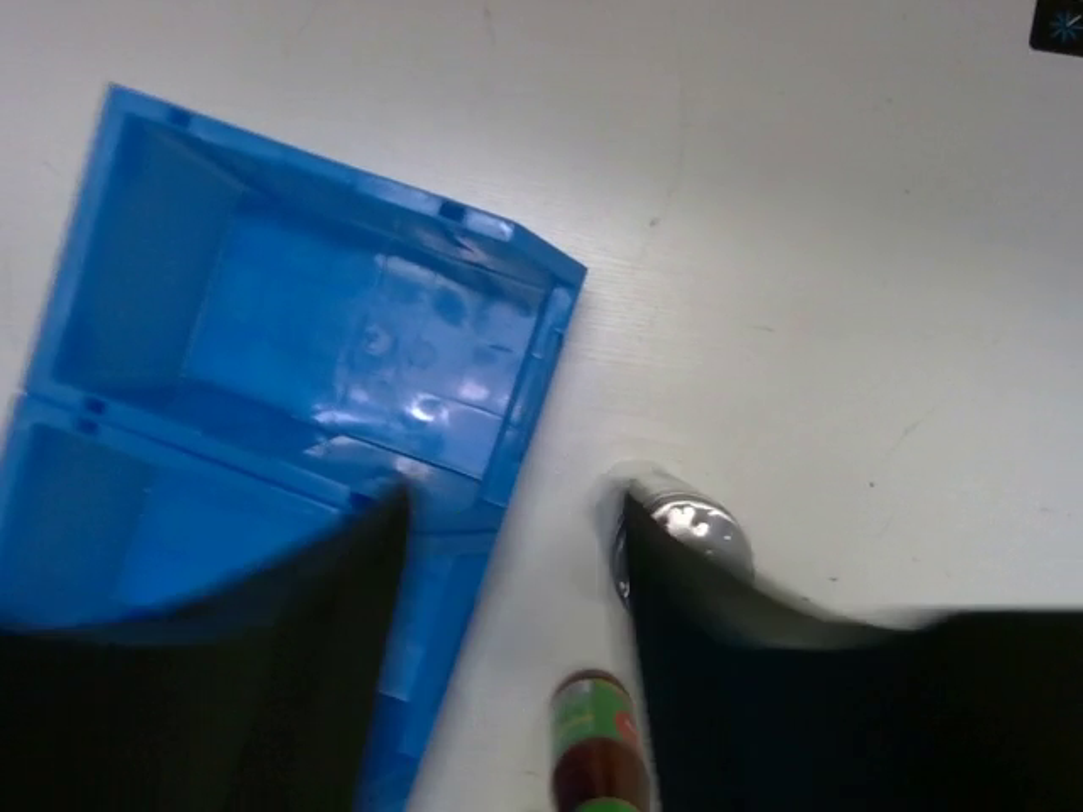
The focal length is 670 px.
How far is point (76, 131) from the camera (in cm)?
41.4
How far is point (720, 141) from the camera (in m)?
0.407
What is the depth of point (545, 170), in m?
0.410
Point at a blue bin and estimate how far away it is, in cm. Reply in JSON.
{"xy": [256, 337], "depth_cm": 41.7}
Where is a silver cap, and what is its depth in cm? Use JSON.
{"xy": [698, 523], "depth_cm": 27.0}
